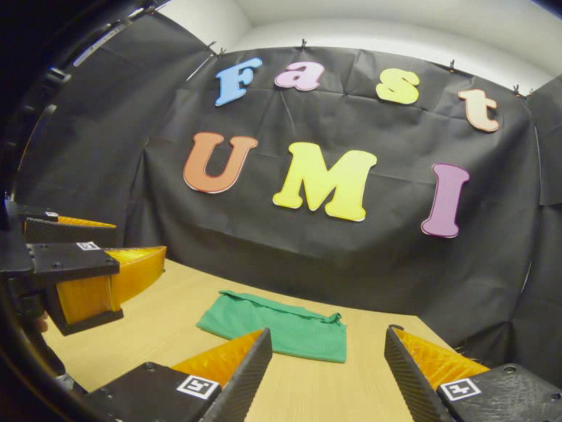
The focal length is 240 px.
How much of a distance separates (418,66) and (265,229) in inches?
44.38

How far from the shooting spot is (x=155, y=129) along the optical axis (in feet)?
3.409

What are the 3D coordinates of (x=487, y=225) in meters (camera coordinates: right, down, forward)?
(0.752, 0.042, 0.602)

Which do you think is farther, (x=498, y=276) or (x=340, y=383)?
(x=498, y=276)

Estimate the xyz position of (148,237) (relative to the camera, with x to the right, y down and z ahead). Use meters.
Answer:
(-0.648, 0.123, 0.974)

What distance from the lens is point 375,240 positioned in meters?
0.737

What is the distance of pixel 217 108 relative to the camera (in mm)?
1009

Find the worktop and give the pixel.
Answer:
[316,412]

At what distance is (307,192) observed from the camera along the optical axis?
84.6cm

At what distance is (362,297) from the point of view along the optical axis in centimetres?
75.3

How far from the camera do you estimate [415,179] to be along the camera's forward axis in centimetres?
71.8

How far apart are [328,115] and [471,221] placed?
2.439 ft

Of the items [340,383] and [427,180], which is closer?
[340,383]

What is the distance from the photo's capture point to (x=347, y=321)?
62.0 cm

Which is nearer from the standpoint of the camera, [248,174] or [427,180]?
[427,180]

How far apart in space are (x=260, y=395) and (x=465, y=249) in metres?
0.827

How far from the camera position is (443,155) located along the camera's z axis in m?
0.698

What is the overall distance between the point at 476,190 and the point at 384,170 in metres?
0.373

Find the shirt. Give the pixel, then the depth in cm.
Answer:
[276,326], 53.4 cm
